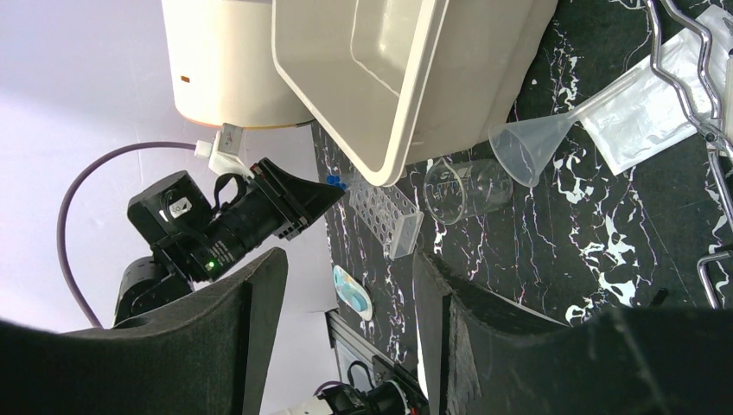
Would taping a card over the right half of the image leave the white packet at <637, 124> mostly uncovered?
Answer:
No
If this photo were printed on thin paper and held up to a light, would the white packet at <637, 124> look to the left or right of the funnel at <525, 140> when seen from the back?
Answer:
Left
